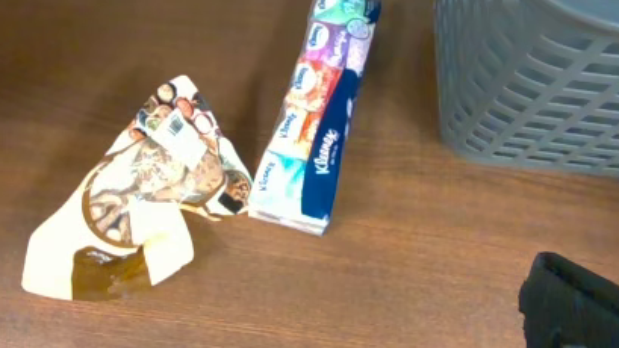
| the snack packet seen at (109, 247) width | 11.6 cm. |
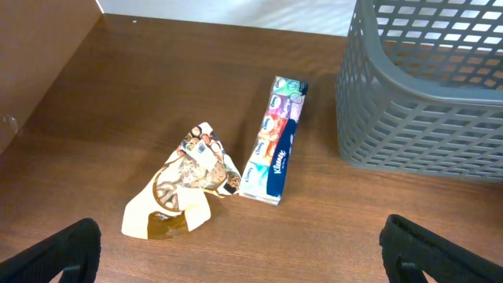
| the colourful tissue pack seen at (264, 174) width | 6.4 cm. |
